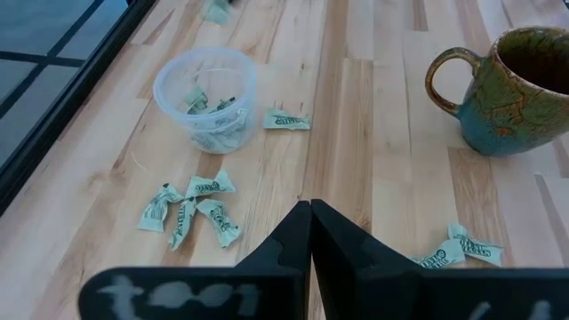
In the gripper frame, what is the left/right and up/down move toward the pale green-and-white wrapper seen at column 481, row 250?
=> Right by 172 mm; down by 113 mm.
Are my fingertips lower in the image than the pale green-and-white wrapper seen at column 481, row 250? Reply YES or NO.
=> NO.
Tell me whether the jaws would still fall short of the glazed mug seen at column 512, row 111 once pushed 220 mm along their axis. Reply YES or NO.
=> NO.
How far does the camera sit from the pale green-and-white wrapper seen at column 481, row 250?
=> 268 mm.
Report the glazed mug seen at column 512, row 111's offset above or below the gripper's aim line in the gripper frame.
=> Up by 11 mm.
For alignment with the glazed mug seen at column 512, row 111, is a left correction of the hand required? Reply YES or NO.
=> NO.
